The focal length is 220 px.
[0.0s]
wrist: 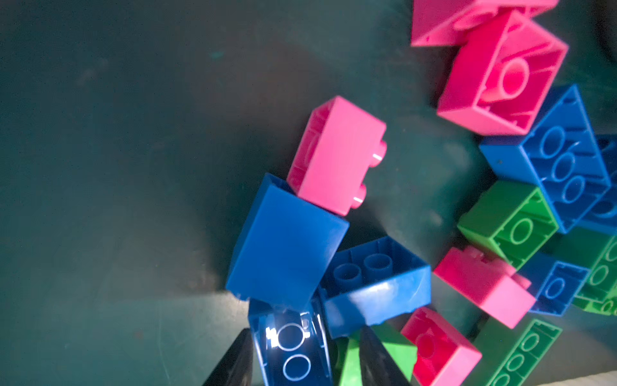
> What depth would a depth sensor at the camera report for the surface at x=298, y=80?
approx. 90 millimetres
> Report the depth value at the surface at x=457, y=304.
approx. 147 millimetres
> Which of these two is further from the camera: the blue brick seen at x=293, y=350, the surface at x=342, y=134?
the blue brick seen at x=293, y=350
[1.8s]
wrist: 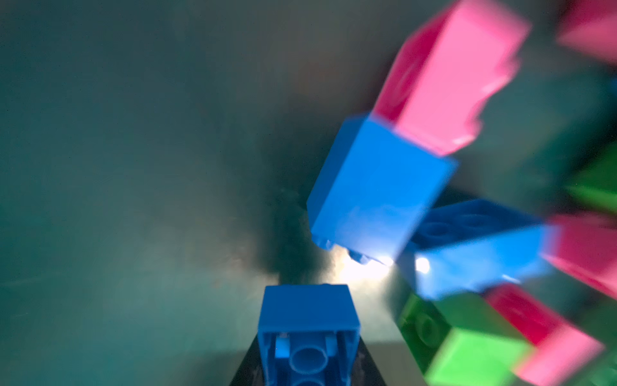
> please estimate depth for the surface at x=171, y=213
approx. 103 millimetres
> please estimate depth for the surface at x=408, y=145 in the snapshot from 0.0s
approx. 107 millimetres
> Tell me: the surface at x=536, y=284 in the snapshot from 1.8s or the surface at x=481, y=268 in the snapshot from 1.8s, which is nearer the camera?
the surface at x=481, y=268 in the snapshot from 1.8s
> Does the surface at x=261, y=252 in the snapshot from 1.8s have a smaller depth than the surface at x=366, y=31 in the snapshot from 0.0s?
no
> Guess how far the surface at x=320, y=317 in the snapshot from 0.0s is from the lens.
approx. 93 millimetres
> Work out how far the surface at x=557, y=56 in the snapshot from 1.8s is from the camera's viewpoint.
approx. 85 millimetres
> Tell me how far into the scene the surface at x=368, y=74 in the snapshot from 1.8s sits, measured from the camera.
approx. 86 millimetres
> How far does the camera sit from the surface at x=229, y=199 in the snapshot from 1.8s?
approx. 102 millimetres
